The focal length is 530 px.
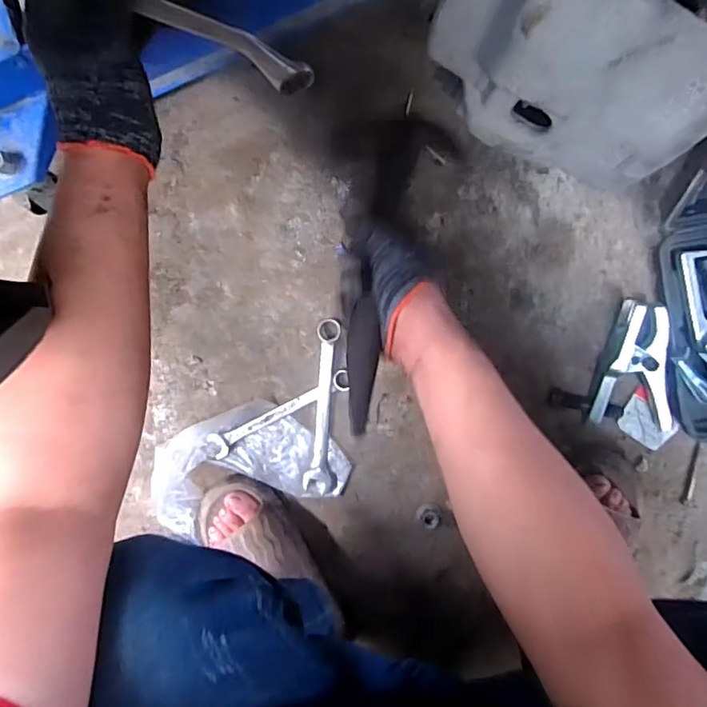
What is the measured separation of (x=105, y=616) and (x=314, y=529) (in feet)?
1.404

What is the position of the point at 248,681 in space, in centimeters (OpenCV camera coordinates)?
(-6.5, 20.3, 32.9)

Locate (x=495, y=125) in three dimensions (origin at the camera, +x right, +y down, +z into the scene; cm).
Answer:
(7.8, -12.6, 29.3)

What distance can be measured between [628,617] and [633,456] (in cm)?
36.9

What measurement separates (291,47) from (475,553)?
59.6 cm

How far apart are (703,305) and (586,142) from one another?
40.4cm

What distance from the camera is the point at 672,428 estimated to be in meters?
0.614

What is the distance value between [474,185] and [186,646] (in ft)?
1.820

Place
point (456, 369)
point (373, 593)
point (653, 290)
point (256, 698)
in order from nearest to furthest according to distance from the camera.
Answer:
point (256, 698) → point (456, 369) → point (653, 290) → point (373, 593)

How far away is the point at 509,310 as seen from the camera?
0.643m

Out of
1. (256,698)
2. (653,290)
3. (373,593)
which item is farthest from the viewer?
(373,593)

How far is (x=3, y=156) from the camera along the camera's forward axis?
23.44 inches

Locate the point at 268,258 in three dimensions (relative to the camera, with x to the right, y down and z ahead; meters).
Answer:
(-0.107, -0.119, 0.667)

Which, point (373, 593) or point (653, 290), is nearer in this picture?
point (653, 290)

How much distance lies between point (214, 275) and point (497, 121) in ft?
1.513

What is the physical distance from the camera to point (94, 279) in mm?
340

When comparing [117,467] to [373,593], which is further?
[373,593]

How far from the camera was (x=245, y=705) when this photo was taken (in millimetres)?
324

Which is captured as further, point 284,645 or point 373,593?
point 373,593

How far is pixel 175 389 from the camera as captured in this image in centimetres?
69.9

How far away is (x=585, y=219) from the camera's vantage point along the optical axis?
628 millimetres

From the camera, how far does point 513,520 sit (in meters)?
0.368

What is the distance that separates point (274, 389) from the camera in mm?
683
